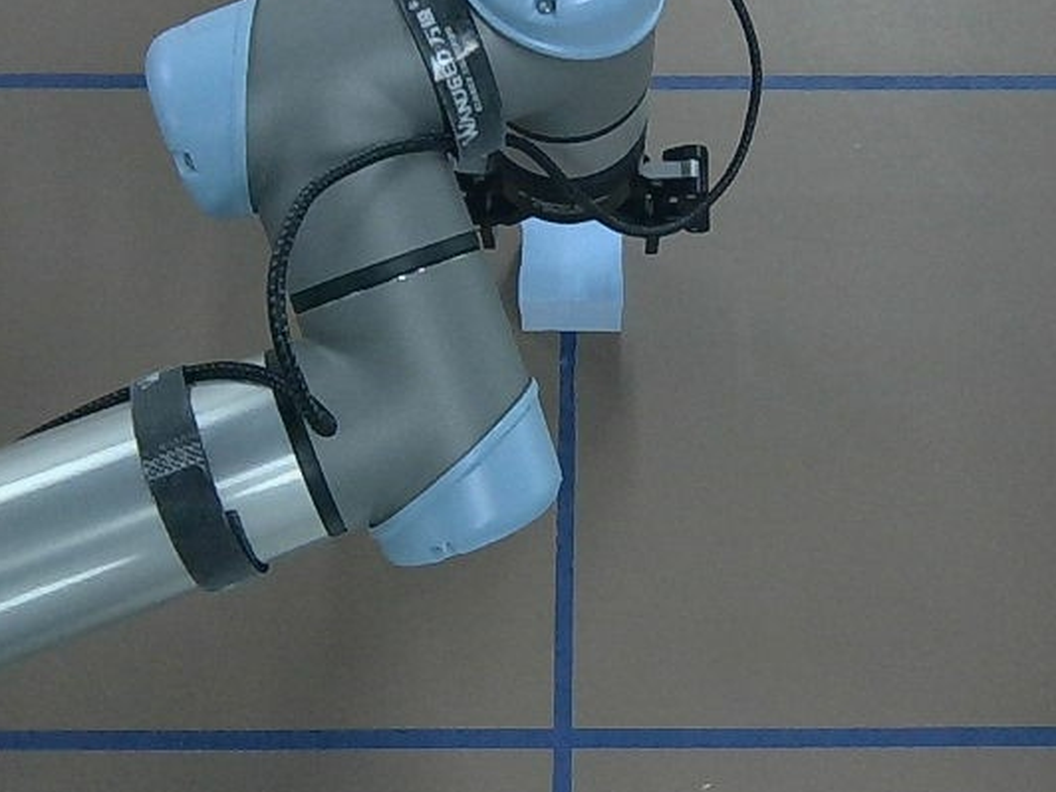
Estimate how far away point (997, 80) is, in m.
0.901
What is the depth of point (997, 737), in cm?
76.2
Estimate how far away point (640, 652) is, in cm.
77.3
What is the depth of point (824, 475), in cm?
81.3
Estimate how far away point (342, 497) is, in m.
0.499
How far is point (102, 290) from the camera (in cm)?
84.6
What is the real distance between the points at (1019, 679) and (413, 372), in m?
0.448
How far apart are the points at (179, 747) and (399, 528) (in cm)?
33.7
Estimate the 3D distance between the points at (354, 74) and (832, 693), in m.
0.462
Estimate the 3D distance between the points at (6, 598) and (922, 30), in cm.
66.1
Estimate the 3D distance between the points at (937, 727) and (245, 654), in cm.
38.4
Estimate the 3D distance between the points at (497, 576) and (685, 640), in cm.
11.2
